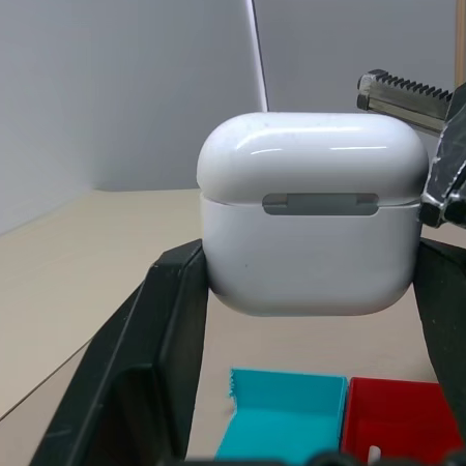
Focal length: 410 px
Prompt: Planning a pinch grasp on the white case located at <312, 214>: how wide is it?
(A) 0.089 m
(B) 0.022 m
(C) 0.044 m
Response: C

